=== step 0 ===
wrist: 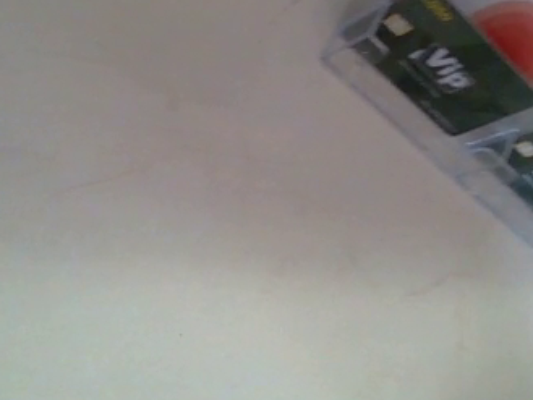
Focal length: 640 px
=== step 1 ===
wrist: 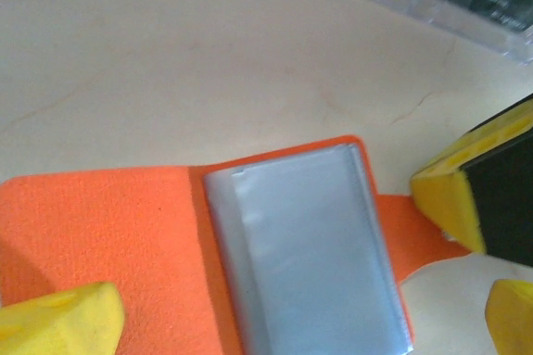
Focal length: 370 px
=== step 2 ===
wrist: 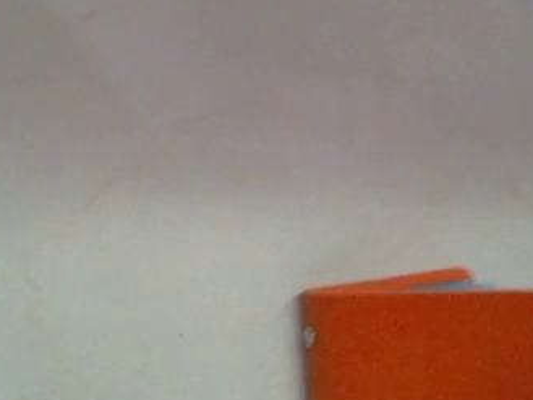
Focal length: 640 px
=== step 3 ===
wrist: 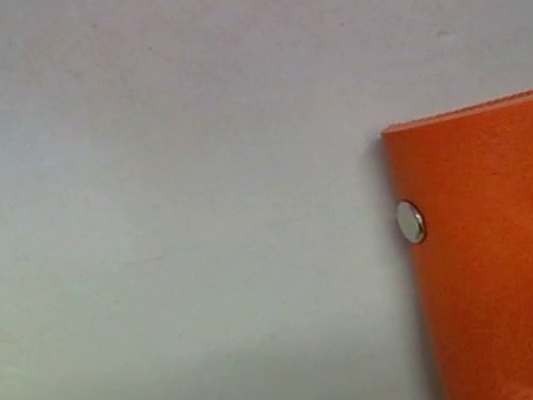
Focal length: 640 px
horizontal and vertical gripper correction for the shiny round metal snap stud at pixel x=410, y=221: 20 millimeters to the right, 16 millimeters up
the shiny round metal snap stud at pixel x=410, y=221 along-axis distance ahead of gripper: 10 millimeters
